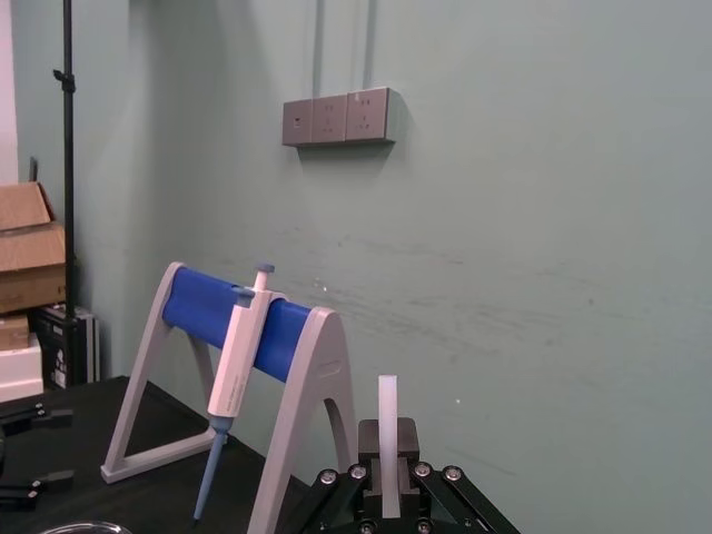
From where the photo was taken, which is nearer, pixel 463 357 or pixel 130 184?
pixel 463 357

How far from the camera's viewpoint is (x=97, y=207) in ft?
5.167

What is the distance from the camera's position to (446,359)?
738 millimetres

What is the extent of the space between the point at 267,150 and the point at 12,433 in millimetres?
725

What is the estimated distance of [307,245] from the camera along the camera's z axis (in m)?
0.925

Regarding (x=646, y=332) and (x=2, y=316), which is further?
(x=2, y=316)

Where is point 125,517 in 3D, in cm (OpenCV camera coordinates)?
(-26.3, 27.3, 48.5)

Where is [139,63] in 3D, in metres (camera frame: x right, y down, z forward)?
(-0.674, -0.642, 1.325)

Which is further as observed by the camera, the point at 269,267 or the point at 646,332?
the point at 646,332

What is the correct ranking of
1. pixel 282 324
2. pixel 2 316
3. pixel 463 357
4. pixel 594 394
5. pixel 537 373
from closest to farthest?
pixel 282 324 < pixel 594 394 < pixel 537 373 < pixel 463 357 < pixel 2 316

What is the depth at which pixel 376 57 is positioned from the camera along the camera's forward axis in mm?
791

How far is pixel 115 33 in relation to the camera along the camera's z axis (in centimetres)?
141.6

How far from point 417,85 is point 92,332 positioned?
146.0cm

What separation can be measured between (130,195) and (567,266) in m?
1.329

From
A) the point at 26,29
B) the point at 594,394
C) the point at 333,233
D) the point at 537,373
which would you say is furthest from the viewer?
the point at 26,29

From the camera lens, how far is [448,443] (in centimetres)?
74.6

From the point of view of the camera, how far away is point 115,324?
1.545 meters

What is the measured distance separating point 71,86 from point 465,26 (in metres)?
0.881

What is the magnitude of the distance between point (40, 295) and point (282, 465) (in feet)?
5.615

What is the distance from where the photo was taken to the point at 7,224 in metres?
1.540

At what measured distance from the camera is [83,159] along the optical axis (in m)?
1.627

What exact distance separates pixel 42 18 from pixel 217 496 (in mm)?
2170

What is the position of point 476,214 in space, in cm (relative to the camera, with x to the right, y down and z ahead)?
(18.4, -9.5, 69.2)
